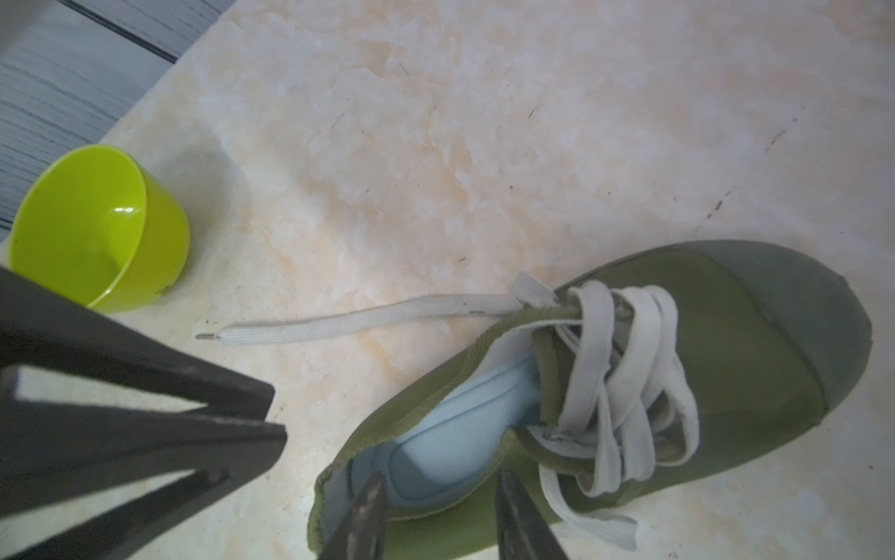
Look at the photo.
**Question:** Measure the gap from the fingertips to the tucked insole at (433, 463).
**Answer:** 9 cm

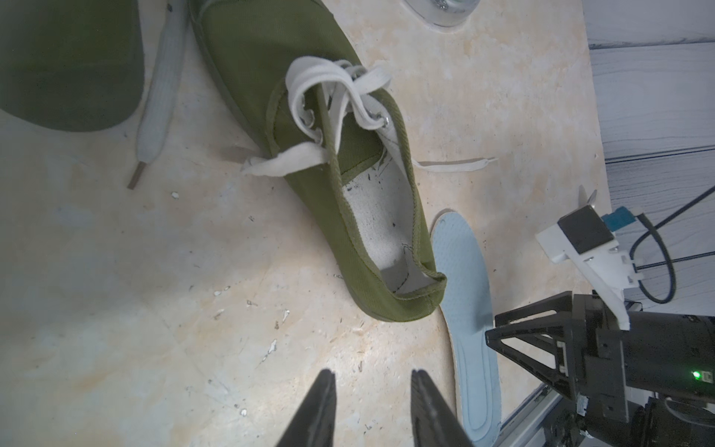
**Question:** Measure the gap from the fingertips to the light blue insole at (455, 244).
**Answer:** 21 cm

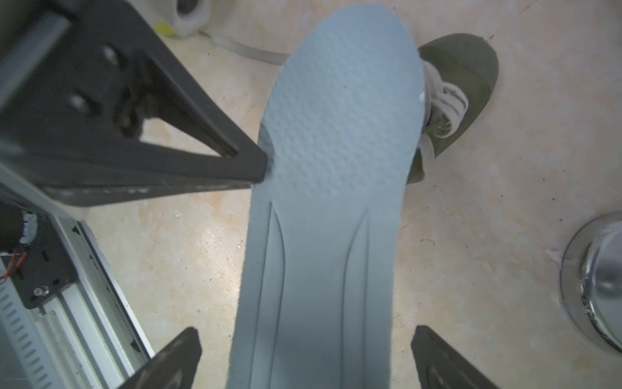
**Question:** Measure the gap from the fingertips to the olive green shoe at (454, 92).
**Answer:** 20 cm

